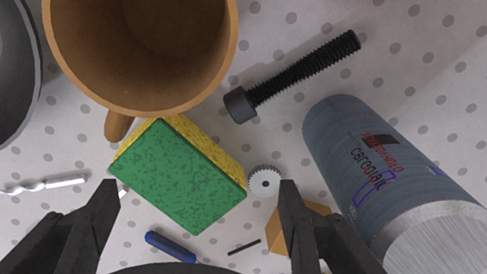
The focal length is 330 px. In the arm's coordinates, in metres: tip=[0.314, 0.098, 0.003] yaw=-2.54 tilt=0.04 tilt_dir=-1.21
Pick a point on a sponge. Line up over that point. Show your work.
Sponge: pixel (180, 172)
Where the gripper would land: (204, 129)
Error right in the picture ≈ -0.015 m
Error up in the picture ≈ -0.015 m
Picture right, in the arm's axes = (cos(yaw), sin(yaw)) = (cos(-2.54), sin(-2.54)) = (-0.824, -0.566)
Picture up, in the arm's axes = (-sin(yaw), cos(yaw)) = (0.566, -0.824)
Move = error right × picture right + error up × picture up = -0.015 × (-0.824, -0.566) + (-0.015) × (0.566, -0.824) = (0.004, 0.021) m
Target = tip + move = (0.314, 0.098) + (0.004, 0.021) = (0.318, 0.119) m
Distance to move = √(0.004² + 0.021²) = 0.021 m
Lined up before moving (within 0.02 m)? 0.021 ≥ 0.02, so no
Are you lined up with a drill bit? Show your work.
Drill bit: pixel (47, 185)
Where the gripper would land: (204, 129)
Error right in the picture ≈ -0.132 m
Error up in the picture ≈ -0.047 m
Picture right, in the arm's axes = (cos(yaw), sin(yaw)) = (cos(-2.54), sin(-2.54)) = (-0.824, -0.566)
Picture up, in the arm's axes = (-sin(yaw), cos(yaw)) = (0.566, -0.824)
Move = error right × picture right + error up × picture up = -0.132 × (-0.824, -0.566) + (-0.047) × (0.566, -0.824) = (0.082, 0.113) m
Target = tip + move = (0.314, 0.098) + (0.082, 0.113) = (0.396, 0.211) m
Distance to move = √(0.082² + 0.113²) = 0.140 m
Lined up (within 0.02 m)? 0.140 ≥ 0.02, so no
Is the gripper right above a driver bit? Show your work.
Driver bit: pixel (244, 247)
Where the gripper would land: (204, 129)
Error right in the picture ≈ 0.036 m
Error up in the picture ≈ -0.121 m
Picture right, in the arm's axes = (cos(yaw), sin(yaw)) = (cos(-2.54), sin(-2.54)) = (-0.824, -0.566)
Picture up, in the arm's axes = (-sin(yaw), cos(yaw)) = (0.566, -0.824)
Move = error right × picture right + error up × picture up = 0.036 × (-0.824, -0.566) + (-0.121) × (0.566, -0.824) = (-0.098, 0.079) m
Target = tip + move = (0.314, 0.098) + (-0.098, 0.079) = (0.216, 0.177) m
Distance to move = √((-0.098)² + 0.079²) = 0.126 m
Lined up (within 0.02 m)? 0.126 ≥ 0.02, so no
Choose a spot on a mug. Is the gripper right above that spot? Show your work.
Mug: pixel (140, 29)
Where the gripper would land: (204, 129)
Error right in the picture ≈ -0.041 m
Error up in the picture ≈ 0.078 m
Picture right, in the arm's axes = (cos(yaw), sin(yaw)) = (cos(-2.54), sin(-2.54)) = (-0.824, -0.566)
Picture up, in the arm's axes = (-sin(yaw), cos(yaw)) = (0.566, -0.824)
Move = error right × picture right + error up × picture up = -0.041 × (-0.824, -0.566) + 0.078 × (0.566, -0.824) = (0.078, -0.041) m
Target = tip + move = (0.314, 0.098) + (0.078, -0.041) = (0.392, 0.057) m
Distance to move = √(0.078² + (-0.041)²) = 0.088 m
Lined up (within 0.02 m)? 0.088 ≥ 0.02, so no
